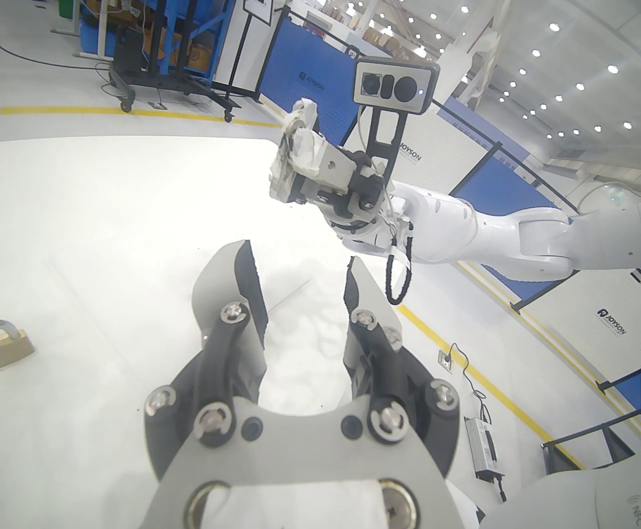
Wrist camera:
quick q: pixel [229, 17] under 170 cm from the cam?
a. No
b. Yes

a.

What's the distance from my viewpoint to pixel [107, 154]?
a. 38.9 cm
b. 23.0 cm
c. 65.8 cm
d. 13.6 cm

a.

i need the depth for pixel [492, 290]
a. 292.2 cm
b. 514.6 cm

a.

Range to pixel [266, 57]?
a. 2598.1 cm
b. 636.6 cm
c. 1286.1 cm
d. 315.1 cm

d.

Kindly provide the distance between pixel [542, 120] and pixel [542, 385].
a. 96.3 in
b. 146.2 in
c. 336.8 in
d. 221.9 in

d.

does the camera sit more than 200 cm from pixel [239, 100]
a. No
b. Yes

b.

